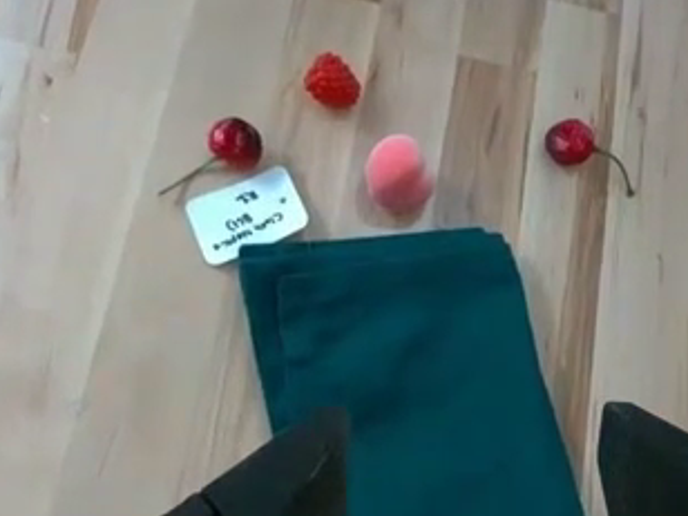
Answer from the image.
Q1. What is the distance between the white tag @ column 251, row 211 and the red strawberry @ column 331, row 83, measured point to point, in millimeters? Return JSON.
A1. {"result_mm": 72}

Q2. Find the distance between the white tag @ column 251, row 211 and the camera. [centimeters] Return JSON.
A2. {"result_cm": 33.5}

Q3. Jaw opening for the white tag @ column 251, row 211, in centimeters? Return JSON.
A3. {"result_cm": 3.1}

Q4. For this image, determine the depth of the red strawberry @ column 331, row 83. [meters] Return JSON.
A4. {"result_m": 0.344}

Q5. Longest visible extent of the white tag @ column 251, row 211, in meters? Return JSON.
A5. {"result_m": 0.050}

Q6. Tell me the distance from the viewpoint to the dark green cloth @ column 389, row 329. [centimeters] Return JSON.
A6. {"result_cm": 32.4}

